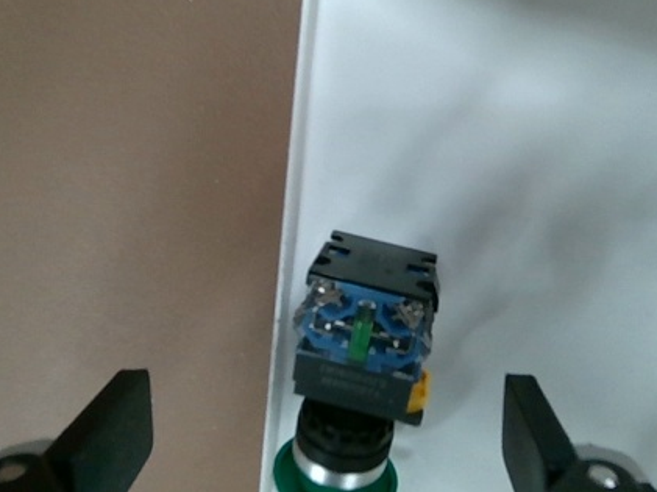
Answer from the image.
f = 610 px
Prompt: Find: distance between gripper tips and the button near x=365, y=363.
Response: Around 1.9 cm

